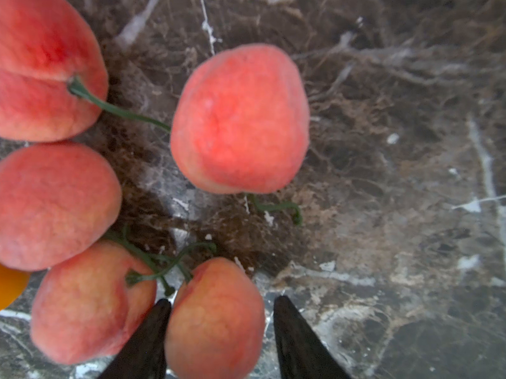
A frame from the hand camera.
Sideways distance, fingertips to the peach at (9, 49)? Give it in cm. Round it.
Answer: 5 cm left, more or less.
